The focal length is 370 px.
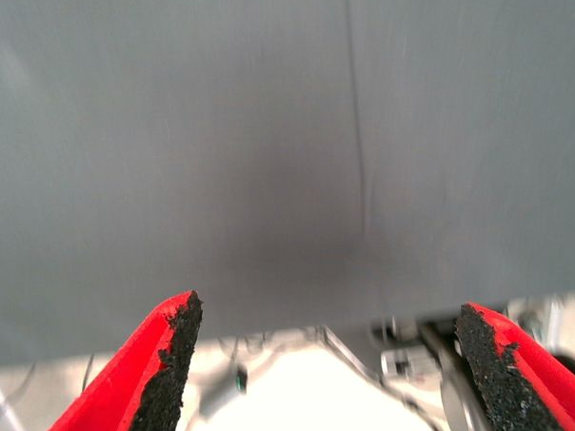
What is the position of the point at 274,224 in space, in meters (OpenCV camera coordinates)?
(-0.007, 0.005, 0.211)

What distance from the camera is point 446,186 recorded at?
0.676 feet

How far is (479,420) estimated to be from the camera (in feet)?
1.591

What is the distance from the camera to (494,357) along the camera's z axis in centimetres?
7.7

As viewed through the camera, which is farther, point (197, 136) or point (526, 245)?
point (526, 245)

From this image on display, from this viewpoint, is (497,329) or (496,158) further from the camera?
(496,158)

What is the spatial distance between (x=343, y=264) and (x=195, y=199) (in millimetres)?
94

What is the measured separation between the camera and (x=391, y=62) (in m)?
0.181

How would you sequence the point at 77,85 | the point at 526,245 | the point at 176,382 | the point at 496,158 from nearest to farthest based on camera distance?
the point at 176,382
the point at 77,85
the point at 496,158
the point at 526,245

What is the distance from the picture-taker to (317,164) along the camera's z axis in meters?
0.198

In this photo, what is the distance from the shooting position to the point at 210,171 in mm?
198

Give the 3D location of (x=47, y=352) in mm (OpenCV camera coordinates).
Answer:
(-155, 89, 239)

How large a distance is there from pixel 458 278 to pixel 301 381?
120.9 cm

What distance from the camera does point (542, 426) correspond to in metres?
0.062

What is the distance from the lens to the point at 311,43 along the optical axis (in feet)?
0.578

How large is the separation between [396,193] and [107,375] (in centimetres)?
17.4

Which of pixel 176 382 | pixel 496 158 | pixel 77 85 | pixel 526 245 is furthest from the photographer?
pixel 526 245

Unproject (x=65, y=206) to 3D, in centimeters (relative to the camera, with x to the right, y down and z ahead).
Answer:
(-12.1, -0.5, 20.2)

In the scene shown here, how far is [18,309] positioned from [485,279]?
0.289 meters

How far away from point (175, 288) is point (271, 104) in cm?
12.3

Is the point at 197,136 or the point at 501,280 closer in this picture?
the point at 197,136

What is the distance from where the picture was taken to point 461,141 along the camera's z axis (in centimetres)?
19.7
